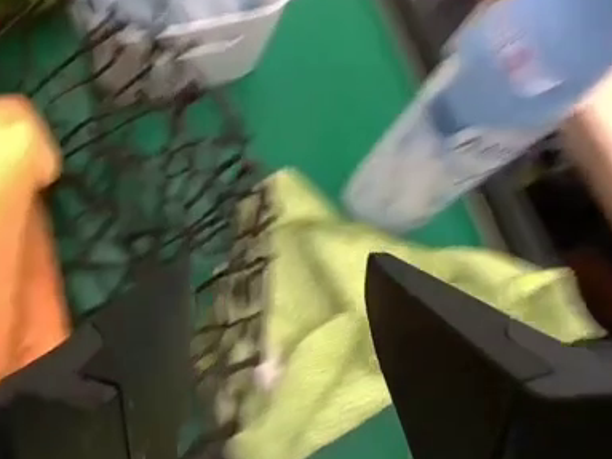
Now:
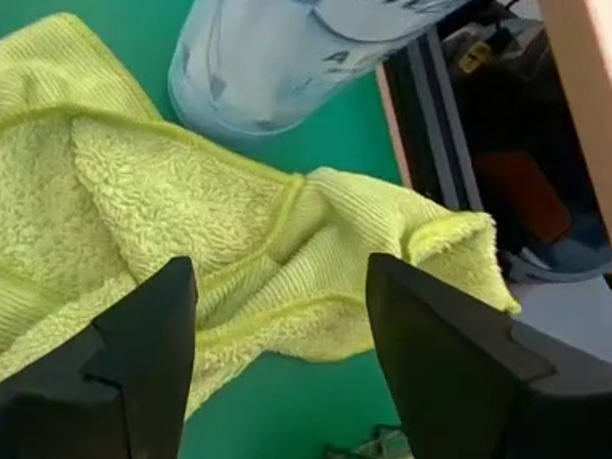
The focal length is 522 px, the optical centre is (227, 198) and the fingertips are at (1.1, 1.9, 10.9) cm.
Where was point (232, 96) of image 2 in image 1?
[399, 207]
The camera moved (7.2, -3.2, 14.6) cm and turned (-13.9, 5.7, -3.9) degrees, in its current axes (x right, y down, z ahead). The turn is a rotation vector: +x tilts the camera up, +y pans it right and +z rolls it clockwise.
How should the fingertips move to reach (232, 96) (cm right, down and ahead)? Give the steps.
In image 1: (399, 207)
Lens distortion: small
Without the rotation = (399, 207) rotated by (13.9, -5.7, 3.9) degrees = (349, 90)
Shift in x = 349 - 232 = 117 px
Pixels from centre = 349 - 227 = 122 px
Depth = (focal length · move right - pixels from centre · move ahead) / shift = (522 · 7.2 - 122 · 14.6) / 117 = (3758.4 - 1781.2) / 117 = 1977.2 / 117 = 16.9 cm
Right of the camera = (x - centre x) · depth / focal length = (232 - 227) · 16.9 / 522 = 0.2 cm
Down from the camera = (y - centre y) · depth / focal length = (96 - 198) · 16.9 / 522 = -3.3 cm
Offset = (right, down, depth) - fingertips = (0.2, -3.3, 16.9) - (1.1, 1.9, 10.9) = (-0.9, -5.2, 6.0) cm
If I closed now, would that point be between the fingertips? no
